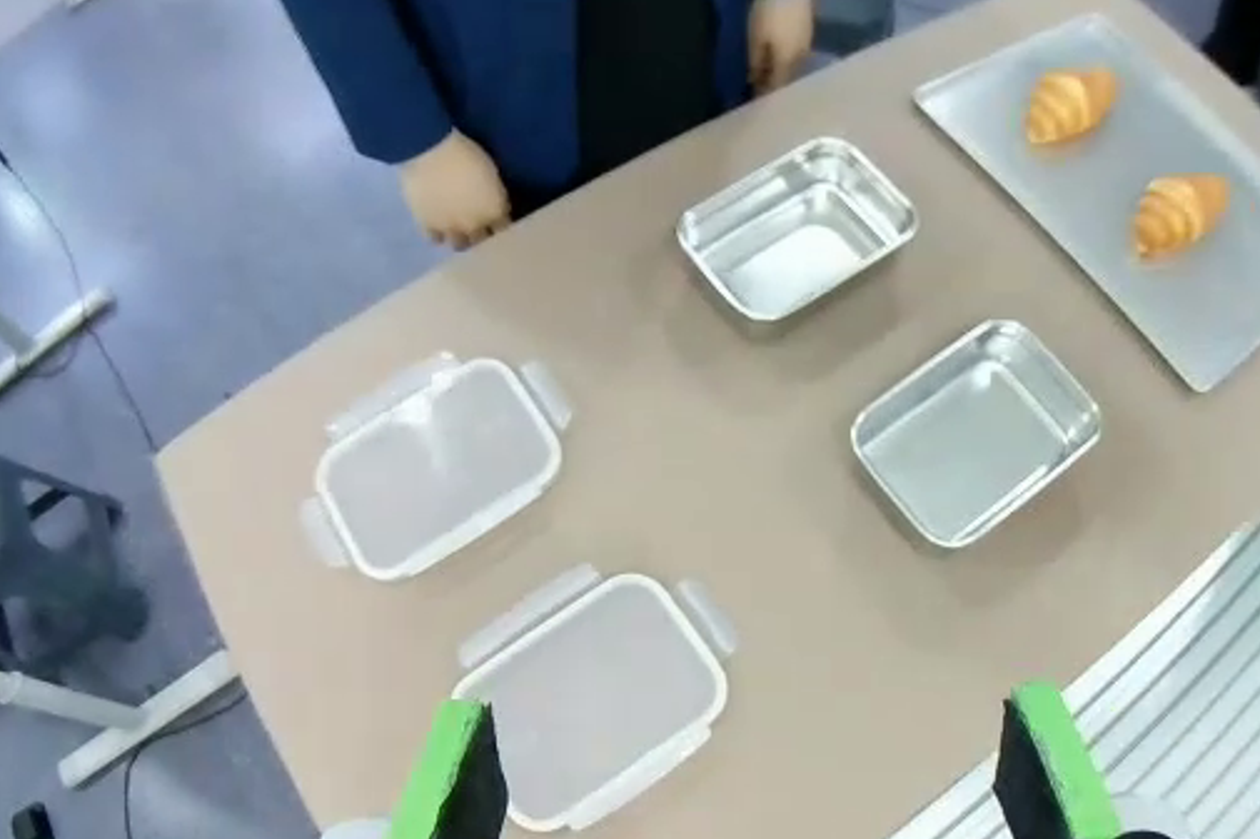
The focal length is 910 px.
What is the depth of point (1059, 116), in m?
0.82
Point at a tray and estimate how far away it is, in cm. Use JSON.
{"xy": [1213, 303], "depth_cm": 79.0}
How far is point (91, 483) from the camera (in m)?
1.59
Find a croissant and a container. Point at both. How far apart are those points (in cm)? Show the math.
Croissant: at (1069, 101), depth: about 81.8 cm
Container: at (797, 228), depth: about 79.8 cm
Difference across the image: about 31.4 cm
Depth difference = 81.8 - 79.8 = 2.0 cm
Total distance = sqrt(difference across the image^2 + depth difference^2) = sqrt(31.4^2 + 2.0^2) = 31.5 cm
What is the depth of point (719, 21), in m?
0.79
